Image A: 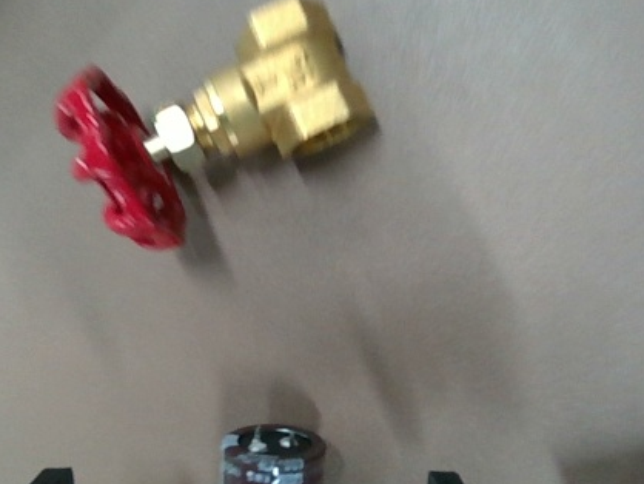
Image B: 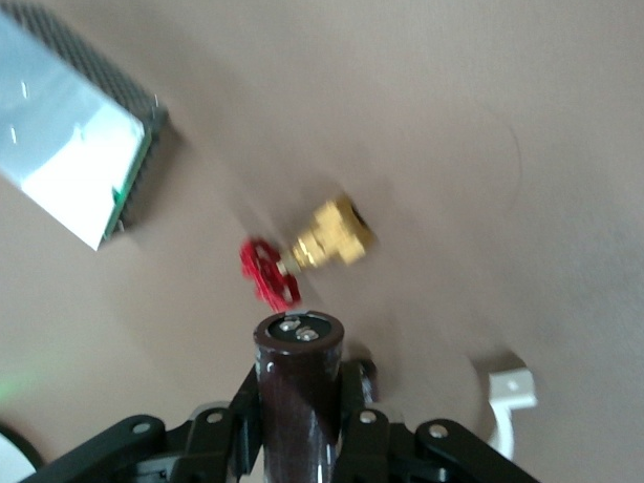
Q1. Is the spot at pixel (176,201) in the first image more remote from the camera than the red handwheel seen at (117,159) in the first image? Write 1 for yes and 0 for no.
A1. 1

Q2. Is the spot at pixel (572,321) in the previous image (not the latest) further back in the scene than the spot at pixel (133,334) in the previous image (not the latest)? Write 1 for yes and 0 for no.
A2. 0

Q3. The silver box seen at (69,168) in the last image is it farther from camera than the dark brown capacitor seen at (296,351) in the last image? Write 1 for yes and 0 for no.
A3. 1

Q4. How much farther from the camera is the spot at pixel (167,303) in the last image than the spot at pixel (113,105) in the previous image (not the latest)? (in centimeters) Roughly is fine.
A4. 17 centimetres

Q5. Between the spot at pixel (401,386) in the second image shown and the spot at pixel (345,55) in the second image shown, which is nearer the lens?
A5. the spot at pixel (345,55) in the second image shown

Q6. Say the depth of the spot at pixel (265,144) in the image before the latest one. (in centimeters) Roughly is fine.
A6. 16 centimetres

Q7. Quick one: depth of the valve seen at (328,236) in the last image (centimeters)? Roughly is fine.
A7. 24 centimetres

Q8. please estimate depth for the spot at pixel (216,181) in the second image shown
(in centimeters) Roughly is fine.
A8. 27 centimetres

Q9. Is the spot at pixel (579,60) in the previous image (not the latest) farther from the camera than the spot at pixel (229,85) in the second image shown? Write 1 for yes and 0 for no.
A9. 0

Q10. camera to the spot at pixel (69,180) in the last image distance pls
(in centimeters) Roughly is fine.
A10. 26 centimetres

